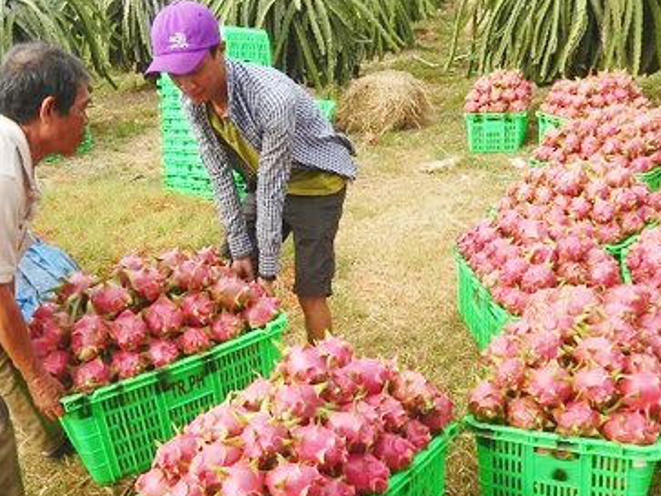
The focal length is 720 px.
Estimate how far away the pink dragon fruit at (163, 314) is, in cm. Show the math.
Edges: (163, 296), (163, 338)
True span ≈ 14.9 cm
Span in pixels = 338 − 296 = 42 px
Depth = focal length × true span ÷ span in pixels = 720 × 14.9 ÷ 42 = 255.4 cm
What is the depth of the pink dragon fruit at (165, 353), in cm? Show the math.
Edges: (146, 353), (180, 353)
True span ≈ 12.0 cm
Span in pixels = 180 − 146 = 34 px
Depth = focal length × true span ÷ span in pixels = 720 × 12.0 ÷ 34 = 254.1 cm
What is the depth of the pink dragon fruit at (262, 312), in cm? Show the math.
Edges: (246, 323), (277, 299)
True span ≈ 15.2 cm
Span in pixels = √((277 − 246)² + (323 − 299)²) = 39 px
Depth = focal length × true span ÷ span in pixels = 720 × 15.2 ÷ 39 = 280.6 cm
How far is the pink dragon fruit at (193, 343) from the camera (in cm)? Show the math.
Edges: (176, 343), (214, 343)
True span ≈ 13.5 cm
Span in pixels = 214 − 176 = 38 px
Depth = focal length × true span ÷ span in pixels = 720 × 13.5 ÷ 38 = 255.8 cm
